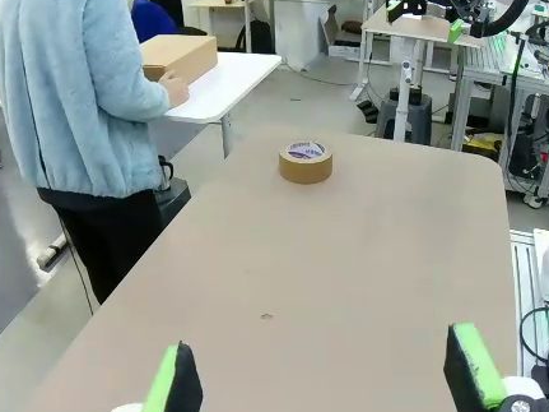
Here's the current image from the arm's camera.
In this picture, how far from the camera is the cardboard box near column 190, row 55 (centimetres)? It's roughly 137.4 centimetres from the lens.
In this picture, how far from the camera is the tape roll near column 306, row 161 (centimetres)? It's roughly 91.5 centimetres from the lens.
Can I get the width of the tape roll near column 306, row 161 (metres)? Around 0.105 metres, I'd say.
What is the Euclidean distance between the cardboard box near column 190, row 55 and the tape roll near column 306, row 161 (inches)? Around 27.3 inches, point to point.
